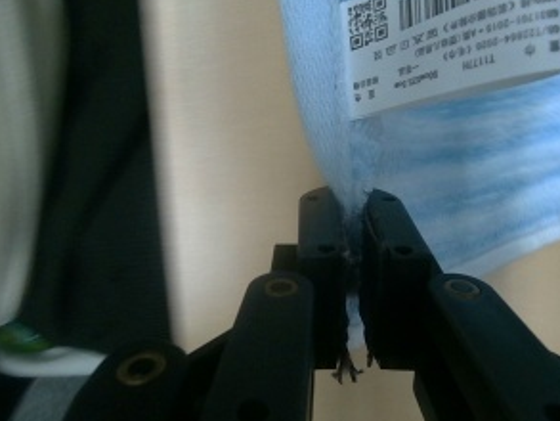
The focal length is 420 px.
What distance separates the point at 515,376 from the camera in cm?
5.1

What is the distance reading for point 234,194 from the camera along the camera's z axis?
0.568 ft

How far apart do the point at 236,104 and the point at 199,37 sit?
29 mm

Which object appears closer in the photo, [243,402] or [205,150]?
[243,402]

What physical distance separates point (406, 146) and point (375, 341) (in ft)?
0.332

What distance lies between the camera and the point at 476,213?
17.3 centimetres

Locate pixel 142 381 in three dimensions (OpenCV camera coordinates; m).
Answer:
(-0.018, 0.023, 0.057)

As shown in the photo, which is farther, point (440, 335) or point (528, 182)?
point (528, 182)

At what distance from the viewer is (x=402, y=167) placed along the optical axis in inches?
6.52

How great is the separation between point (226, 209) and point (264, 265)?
0.094 ft

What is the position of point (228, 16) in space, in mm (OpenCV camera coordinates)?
(-20, -76, 163)

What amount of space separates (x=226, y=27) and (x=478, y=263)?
145 mm

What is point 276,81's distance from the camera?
16.7 centimetres

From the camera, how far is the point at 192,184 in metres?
0.172

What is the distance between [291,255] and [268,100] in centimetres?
9.5

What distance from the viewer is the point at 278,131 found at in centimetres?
17.0

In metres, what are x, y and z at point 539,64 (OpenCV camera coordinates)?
(0.052, -0.029, 0.079)

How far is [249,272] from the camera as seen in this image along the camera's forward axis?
17.8cm

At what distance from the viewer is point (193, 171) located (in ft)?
0.563

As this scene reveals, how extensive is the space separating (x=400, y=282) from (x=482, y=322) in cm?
1.8
